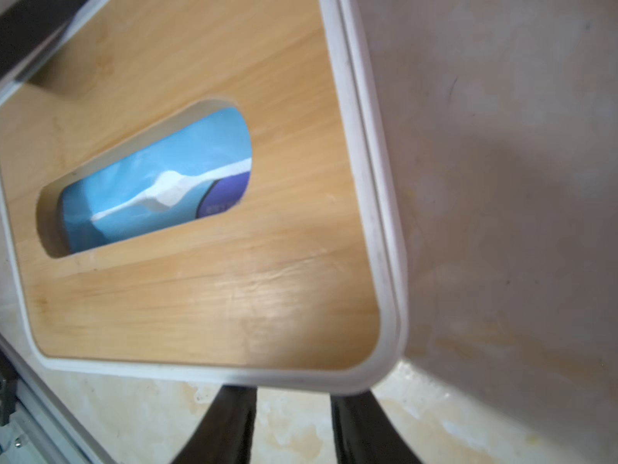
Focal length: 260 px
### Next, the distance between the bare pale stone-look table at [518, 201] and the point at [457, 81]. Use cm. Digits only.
4.7

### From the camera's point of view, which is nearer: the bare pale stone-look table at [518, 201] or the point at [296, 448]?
bare pale stone-look table at [518, 201]

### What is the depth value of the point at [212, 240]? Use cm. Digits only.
8.2

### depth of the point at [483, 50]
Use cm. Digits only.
9.8

